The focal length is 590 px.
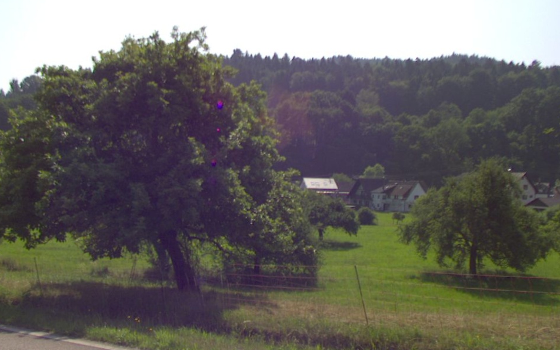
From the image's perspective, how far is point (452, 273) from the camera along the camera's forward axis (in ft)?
172

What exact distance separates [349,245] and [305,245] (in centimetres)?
6378

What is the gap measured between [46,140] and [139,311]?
406cm

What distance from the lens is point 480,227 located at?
49.1 metres

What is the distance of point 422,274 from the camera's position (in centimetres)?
5239

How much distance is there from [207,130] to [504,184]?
142ft

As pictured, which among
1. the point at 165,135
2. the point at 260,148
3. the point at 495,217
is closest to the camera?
the point at 165,135

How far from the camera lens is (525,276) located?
52070 millimetres

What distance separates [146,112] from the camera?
12.0m

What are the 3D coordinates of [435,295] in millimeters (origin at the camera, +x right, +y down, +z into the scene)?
(10878, 8387, 43116)

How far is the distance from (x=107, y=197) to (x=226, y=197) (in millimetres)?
2262

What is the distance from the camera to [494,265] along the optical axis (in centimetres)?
5937

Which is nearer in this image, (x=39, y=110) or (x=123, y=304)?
(x=123, y=304)

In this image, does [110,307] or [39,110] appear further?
[39,110]

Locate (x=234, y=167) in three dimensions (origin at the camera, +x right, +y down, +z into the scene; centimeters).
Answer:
(-103, -16, 1304)

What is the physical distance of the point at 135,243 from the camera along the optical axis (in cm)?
1016

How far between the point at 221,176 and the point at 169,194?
1.17m

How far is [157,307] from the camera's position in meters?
9.96

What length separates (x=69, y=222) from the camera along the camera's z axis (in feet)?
39.3

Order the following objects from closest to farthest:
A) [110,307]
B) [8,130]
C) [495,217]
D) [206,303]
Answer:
[206,303] < [110,307] < [8,130] < [495,217]

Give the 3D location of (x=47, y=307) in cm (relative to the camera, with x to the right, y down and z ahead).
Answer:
(-419, 233, 1005)

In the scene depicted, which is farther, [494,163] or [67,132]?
[494,163]

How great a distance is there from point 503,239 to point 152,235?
42126 mm
